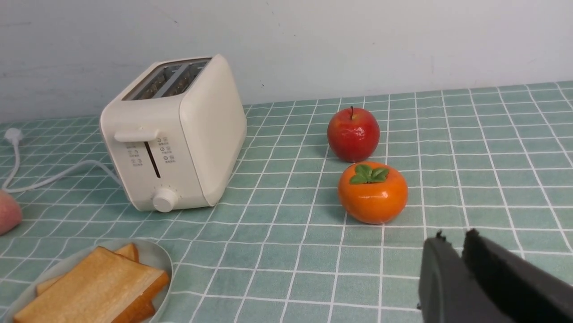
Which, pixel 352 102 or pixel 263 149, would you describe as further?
pixel 352 102

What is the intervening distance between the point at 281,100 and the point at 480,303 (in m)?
0.82

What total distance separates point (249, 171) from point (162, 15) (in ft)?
1.30

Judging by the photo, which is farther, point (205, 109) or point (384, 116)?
point (384, 116)

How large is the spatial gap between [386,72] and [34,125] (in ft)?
2.84

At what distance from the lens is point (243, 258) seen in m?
0.50

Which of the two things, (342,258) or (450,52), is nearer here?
(342,258)

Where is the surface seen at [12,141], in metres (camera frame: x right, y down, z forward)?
(-0.623, -0.059, 0.897)

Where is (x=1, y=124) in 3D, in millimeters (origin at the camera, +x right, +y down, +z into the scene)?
(-778, -119, 1076)

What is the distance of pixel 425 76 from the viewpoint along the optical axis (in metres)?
0.79

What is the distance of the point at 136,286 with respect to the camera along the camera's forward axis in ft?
1.40

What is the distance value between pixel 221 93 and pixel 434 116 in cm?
36.6

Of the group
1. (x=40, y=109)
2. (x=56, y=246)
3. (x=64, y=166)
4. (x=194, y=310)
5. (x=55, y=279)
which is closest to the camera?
(x=194, y=310)

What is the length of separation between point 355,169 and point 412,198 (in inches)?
3.66

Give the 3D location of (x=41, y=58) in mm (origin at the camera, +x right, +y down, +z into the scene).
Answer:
(-586, -255, 941)

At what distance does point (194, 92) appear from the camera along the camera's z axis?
20.30 inches

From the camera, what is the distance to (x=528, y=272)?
89mm

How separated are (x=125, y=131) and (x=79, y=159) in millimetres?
385

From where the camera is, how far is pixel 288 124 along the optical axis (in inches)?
30.59

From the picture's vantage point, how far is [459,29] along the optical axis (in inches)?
28.50

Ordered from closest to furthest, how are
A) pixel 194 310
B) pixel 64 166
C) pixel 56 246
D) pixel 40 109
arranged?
1. pixel 194 310
2. pixel 56 246
3. pixel 64 166
4. pixel 40 109

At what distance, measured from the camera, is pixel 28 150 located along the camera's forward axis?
895 mm

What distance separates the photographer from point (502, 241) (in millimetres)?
448
